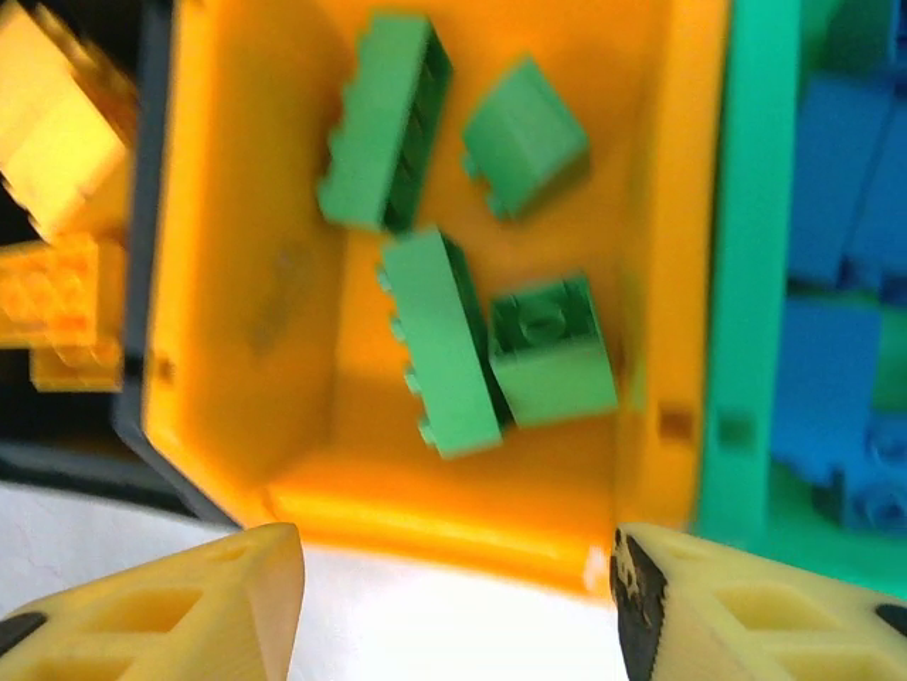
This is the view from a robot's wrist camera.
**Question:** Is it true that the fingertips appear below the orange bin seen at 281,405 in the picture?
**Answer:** yes

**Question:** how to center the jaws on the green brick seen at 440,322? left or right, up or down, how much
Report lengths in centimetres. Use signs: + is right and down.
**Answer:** [-0.4, -0.6]

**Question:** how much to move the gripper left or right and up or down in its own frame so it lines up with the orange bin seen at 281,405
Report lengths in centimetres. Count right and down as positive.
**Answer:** [-5.3, +2.0]

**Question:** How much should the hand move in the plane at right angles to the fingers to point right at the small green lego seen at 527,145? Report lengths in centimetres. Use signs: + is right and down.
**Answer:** [+2.1, -5.3]

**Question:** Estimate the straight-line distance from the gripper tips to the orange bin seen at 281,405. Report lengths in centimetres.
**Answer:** 9.5

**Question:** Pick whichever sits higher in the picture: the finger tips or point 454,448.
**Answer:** point 454,448

